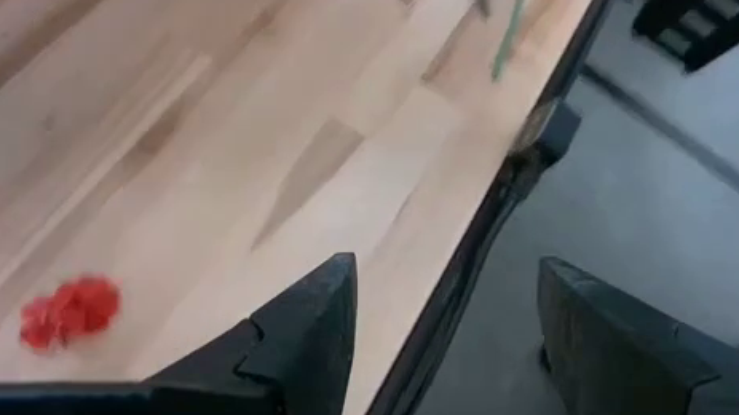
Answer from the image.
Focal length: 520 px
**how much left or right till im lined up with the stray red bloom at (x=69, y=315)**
21 centimeters left

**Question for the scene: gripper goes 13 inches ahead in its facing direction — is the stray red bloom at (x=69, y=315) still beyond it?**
no

